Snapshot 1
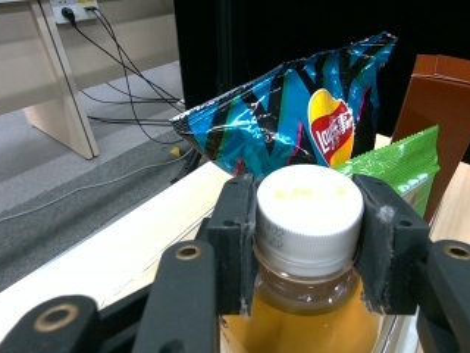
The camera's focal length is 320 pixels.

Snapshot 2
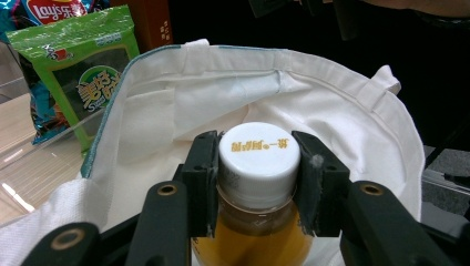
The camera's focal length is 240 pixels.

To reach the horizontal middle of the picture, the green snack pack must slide right.
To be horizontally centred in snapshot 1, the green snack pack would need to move left.
